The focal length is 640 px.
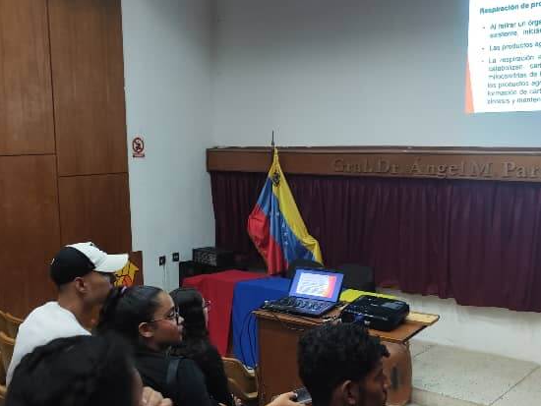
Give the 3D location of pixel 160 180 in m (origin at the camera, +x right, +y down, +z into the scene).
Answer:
(-1.02, -0.21, 5.87)

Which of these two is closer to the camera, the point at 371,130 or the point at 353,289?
the point at 353,289

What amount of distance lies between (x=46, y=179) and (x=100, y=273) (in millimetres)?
2828

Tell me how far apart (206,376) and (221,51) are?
15.5 feet

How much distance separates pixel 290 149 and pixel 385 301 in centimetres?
247

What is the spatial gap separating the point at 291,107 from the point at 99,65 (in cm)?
174

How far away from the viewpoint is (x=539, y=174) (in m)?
4.43

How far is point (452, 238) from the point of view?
16.1 ft

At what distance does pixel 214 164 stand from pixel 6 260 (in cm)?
229

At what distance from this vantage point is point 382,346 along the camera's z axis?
5.63ft

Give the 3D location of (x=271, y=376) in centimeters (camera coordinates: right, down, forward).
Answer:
(1, 103, 373)

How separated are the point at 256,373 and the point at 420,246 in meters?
1.85

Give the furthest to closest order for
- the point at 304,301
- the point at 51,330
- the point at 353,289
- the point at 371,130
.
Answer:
the point at 371,130
the point at 353,289
the point at 304,301
the point at 51,330

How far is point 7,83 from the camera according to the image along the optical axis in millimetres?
4669

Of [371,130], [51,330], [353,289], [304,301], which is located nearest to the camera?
[51,330]

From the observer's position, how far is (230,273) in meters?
5.46

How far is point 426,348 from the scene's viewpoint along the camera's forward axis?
4.96 m

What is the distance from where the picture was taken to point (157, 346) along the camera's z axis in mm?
2048

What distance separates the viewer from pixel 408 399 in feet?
13.0

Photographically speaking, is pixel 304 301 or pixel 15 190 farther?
pixel 15 190

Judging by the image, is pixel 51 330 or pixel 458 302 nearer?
pixel 51 330

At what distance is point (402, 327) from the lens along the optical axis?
3.36 meters

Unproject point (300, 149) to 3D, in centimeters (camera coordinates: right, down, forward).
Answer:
(26, -47, 570)
